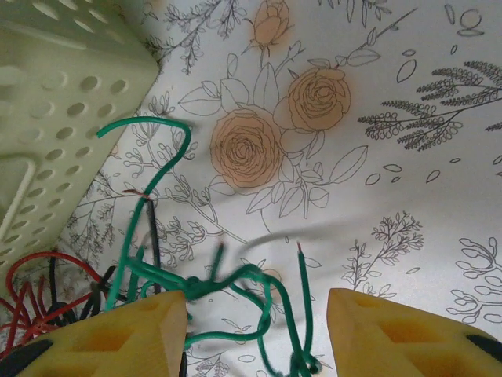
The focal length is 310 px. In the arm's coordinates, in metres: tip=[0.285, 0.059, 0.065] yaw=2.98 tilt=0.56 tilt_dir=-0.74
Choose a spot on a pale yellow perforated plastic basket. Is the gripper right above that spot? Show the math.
Pale yellow perforated plastic basket: pixel (77, 72)
Going straight down, the gripper lands at: (309, 250)
Error right in the image ≈ -0.082 m
Error up in the image ≈ 0.078 m
Image right, in the arm's axes = (cos(yaw), sin(yaw)) = (cos(2.98), sin(2.98)) = (-0.987, 0.161)
Image up, in the arm's axes = (-sin(yaw), cos(yaw)) = (-0.161, -0.987)
Move = error right · image right + error up · image up = -0.082 · (-0.987, 0.161) + 0.078 · (-0.161, -0.987) = (0.068, -0.090) m
New position = tip + move = (0.285, 0.059) + (0.068, -0.090) = (0.353, -0.031) m
Length of the move = √(0.068² + (-0.090)²) = 0.113 m
Lined up (within 0.02 m)? 0.113 ≥ 0.02, so no
